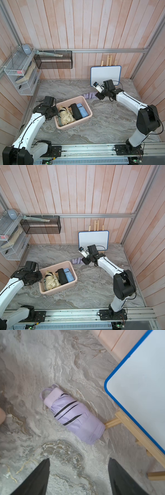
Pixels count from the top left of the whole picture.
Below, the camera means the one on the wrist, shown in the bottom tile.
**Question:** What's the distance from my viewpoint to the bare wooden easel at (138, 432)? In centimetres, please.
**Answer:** 18.8

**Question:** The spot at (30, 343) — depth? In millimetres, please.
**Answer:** 280

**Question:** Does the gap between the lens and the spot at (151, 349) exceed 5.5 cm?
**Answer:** Yes.

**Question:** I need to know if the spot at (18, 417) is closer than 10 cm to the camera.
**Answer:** No.

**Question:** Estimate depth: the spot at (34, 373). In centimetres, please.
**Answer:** 26.0

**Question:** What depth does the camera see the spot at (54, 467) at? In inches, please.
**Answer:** 8.5

